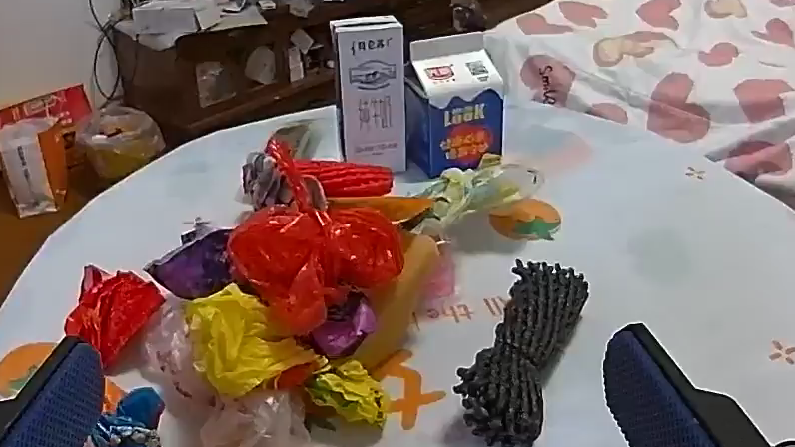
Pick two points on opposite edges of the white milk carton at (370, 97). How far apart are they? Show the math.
Physical size ≈ 5.4 cm
Endpoints: (339, 100), (404, 94)
Size in pixels = √((404 - 339)² + (100 - 94)²) = 65 px
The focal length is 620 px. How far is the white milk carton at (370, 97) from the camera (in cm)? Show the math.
Distance from the camera = focal length × physical size / size in pixels = 620 × 5.4 / 65 = 51.5 cm
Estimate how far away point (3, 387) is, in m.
0.302
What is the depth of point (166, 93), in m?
1.980
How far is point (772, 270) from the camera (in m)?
0.346
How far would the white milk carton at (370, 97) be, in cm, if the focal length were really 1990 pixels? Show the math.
Distance from the camera = focal length × physical size / size in pixels = 1990 × 5.4 / 65 = 165.3 cm
